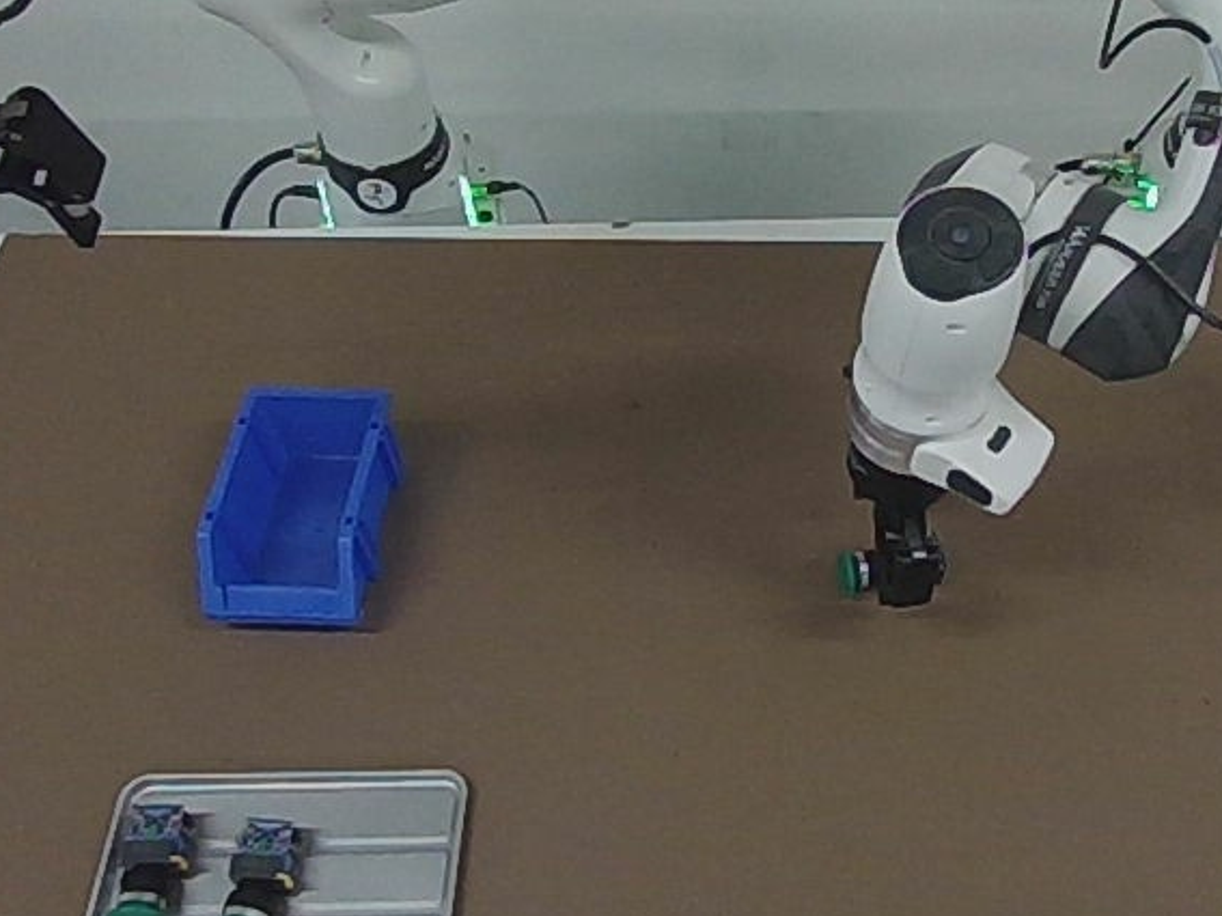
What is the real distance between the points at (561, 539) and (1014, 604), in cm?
35.8
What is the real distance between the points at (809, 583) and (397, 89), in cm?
60.4
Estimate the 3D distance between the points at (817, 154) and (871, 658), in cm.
114.7
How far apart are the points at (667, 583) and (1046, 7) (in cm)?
111.5
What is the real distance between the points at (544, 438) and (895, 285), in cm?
47.6
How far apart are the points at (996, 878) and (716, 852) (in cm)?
19.0
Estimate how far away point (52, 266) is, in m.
1.207
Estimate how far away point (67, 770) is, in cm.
92.7
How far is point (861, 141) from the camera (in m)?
1.937
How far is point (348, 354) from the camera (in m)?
1.160
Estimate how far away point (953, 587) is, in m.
1.024
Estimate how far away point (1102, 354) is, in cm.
77.2
